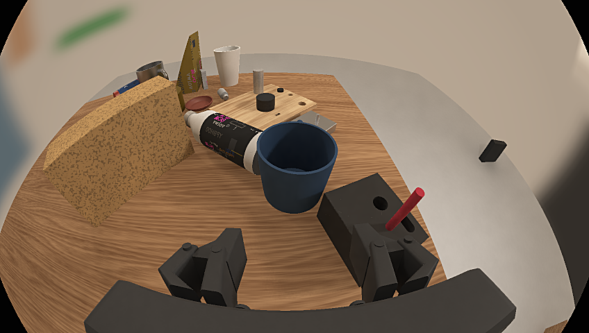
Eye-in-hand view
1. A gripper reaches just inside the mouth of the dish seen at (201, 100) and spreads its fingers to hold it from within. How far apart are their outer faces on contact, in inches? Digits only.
2.5
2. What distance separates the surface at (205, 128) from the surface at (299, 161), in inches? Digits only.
5.8
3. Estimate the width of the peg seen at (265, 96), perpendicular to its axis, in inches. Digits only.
1.5
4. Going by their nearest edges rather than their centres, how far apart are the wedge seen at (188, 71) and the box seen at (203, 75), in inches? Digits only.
0.4
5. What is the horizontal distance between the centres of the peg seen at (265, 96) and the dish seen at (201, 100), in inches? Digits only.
6.5
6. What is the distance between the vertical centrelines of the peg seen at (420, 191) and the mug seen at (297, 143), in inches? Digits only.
5.1
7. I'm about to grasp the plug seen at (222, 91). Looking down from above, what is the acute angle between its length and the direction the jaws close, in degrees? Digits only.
57
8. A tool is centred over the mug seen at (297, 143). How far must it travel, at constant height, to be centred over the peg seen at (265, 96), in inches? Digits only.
8.3
